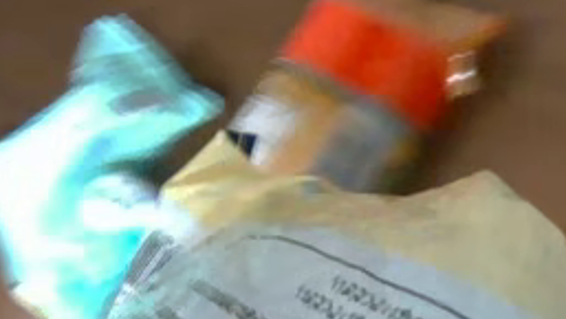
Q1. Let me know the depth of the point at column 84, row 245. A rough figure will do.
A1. Around 37 cm.

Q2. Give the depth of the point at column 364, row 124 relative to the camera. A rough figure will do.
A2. 32 cm.

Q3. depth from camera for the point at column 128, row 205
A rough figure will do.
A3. I'd say 37 cm.

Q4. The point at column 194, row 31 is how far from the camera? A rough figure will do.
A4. The point at column 194, row 31 sits about 44 cm away.

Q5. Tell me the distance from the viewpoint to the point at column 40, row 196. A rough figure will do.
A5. It's 38 cm away.

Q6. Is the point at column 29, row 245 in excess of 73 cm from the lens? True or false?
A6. false

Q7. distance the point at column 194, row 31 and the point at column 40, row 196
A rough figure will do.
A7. Close to 13 cm.

